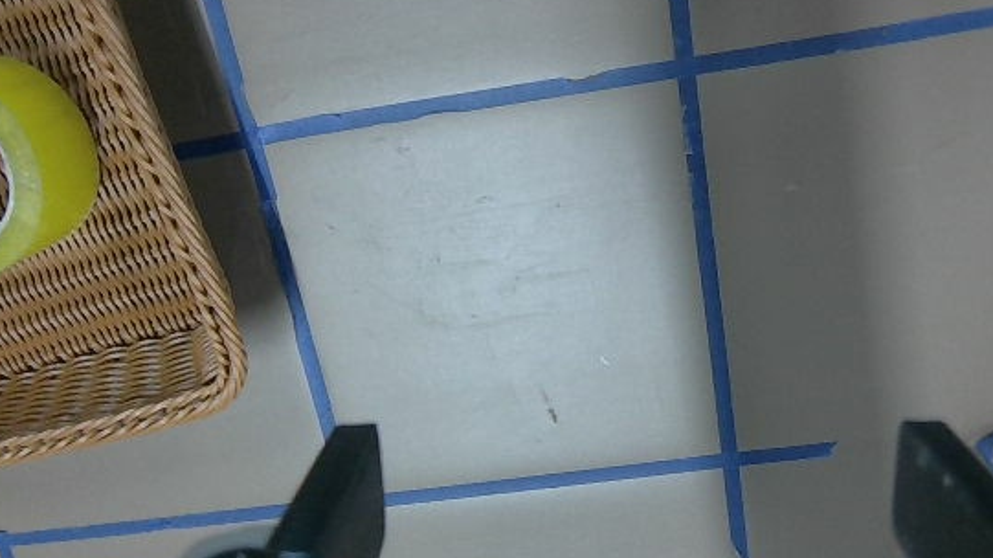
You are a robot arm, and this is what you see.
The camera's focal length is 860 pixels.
**how far do the fingers have to go forward to get to the tape
In cm, please. Answer in a sentence.**
The tape is 26.7 centimeters ahead.

**Say whether the arm needs to shift left or right to align with the tape. Answer in a sentence.**
The answer is left.

**wrist camera vertical offset from the gripper axis to the tape
In cm, please. Tell me briefly.**
3.6 centimeters up in the wrist view.

